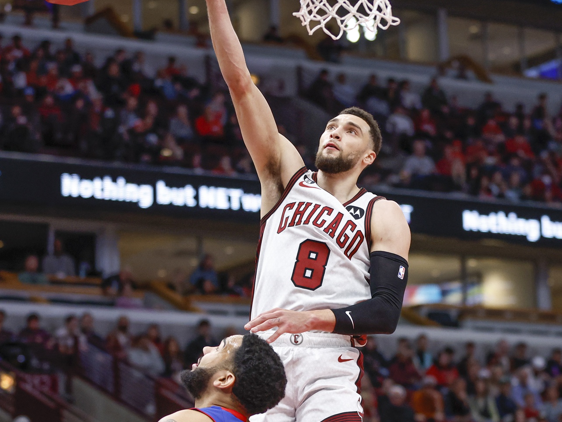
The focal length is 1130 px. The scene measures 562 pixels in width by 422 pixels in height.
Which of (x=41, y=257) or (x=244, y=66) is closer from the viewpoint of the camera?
(x=244, y=66)

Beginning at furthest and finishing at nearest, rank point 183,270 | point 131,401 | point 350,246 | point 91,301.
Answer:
point 183,270 > point 91,301 > point 131,401 > point 350,246

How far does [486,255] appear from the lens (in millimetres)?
24326

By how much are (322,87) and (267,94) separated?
1035 millimetres

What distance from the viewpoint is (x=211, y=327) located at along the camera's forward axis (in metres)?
16.6

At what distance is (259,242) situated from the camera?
4.86 metres

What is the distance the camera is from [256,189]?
18324 mm

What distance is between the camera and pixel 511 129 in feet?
72.7

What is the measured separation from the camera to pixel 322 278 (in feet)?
15.0

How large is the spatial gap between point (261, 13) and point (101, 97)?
7326mm

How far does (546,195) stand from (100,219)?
26.6 feet

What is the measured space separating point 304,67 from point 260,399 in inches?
715

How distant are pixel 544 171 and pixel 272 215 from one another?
17.4 m

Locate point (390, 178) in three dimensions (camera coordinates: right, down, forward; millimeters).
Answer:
(1881, -558, 19489)

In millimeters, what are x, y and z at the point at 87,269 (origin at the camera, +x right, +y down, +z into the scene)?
(-3259, 990, 19370)

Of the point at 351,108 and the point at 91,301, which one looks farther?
the point at 91,301

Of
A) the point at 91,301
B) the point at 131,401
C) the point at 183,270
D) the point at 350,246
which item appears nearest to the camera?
the point at 350,246

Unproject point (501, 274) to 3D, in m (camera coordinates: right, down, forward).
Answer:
(4.83, 1.39, 24.67)

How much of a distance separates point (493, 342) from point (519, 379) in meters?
2.90

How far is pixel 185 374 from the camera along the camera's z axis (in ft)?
13.7

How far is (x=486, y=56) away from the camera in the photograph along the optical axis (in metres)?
27.2

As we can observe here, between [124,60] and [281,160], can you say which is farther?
[124,60]

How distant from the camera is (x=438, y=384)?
16216 millimetres
